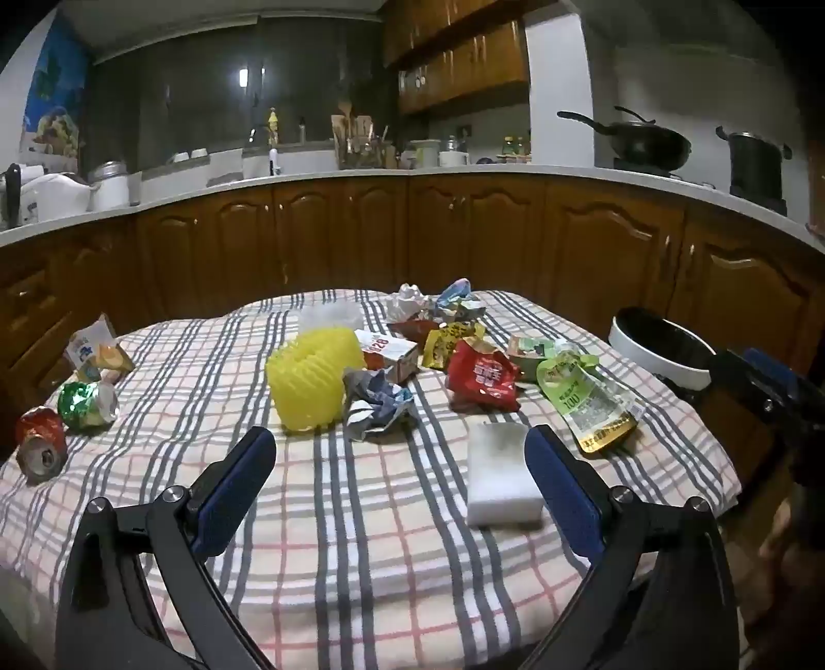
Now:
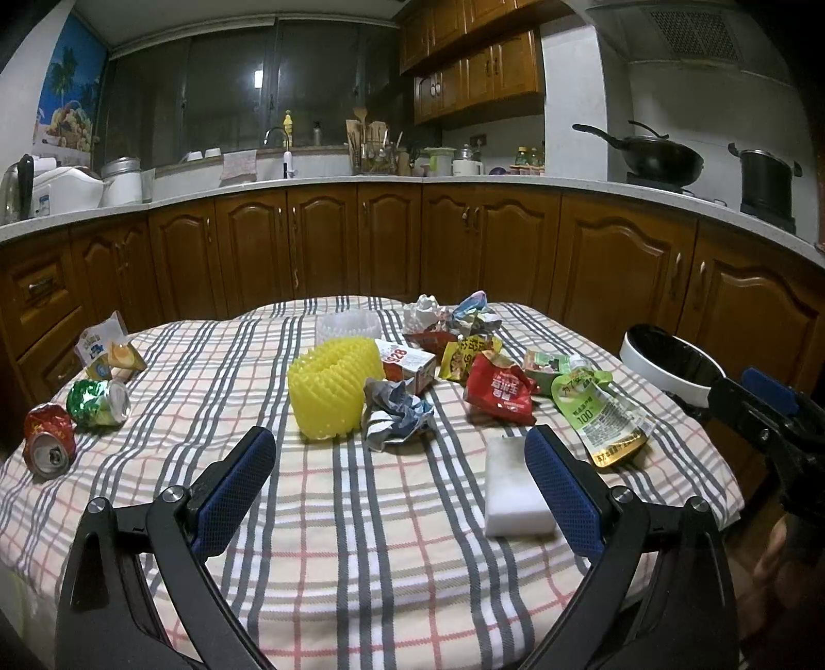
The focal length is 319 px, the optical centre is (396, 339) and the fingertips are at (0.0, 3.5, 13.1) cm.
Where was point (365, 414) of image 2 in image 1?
[345, 403]
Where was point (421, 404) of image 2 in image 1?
[402, 393]
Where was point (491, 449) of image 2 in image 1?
[473, 436]
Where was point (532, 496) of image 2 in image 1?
[516, 484]
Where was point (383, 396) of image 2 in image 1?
[363, 385]
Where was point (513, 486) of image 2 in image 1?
[496, 474]
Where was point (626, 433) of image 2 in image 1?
[615, 417]
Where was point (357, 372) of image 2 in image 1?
[335, 363]
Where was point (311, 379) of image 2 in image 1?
[289, 370]
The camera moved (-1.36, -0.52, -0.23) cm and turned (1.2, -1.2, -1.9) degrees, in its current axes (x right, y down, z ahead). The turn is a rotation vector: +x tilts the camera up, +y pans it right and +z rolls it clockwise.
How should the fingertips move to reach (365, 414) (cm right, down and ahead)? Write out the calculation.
In image 1: (345, 403)
Lens distortion: small
With the camera's turn undone = (345, 403) rotated by (-1.2, 1.2, 1.9) degrees = (349, 408)
Disparity in x = 349 - 365 = -16 px
Pixels from centre = 349 - 396 = -47 px
Depth = (focal length * move right - pixels from centre * move ahead) / disparity = (319 * (-1.36) - (-47) * (-0.23)) / (-16) = (-433.84 - 10.81) / (-16) = -444.65 / (-16) = 27.8 cm
Right of the camera ≈ -2.7 cm
Down from the camera ≈ 6.7 cm
From the fingertips = (right, down, depth) - fingertips = (-2.7, 6.7, 27.8) - (0.0, 3.5, 13.1) = (-2.7, 3.2, 14.7) cm
Would the fingertips close on that exact spot? no
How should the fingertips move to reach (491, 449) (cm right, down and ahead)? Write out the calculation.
In image 1: (473, 436)
Lens distortion: too large to triangulate
Estimated depth ≈ 22.4 cm
Right of the camera ≈ 7.2 cm
Down from the camera ≈ 8.4 cm
From the fingertips = (right, down, depth) - fingertips = (7.2, 8.4, 22.4) - (0.0, 3.5, 13.1) = (7.2, 4.9, 9.3) cm
Would the fingertips close on that exact spot? no
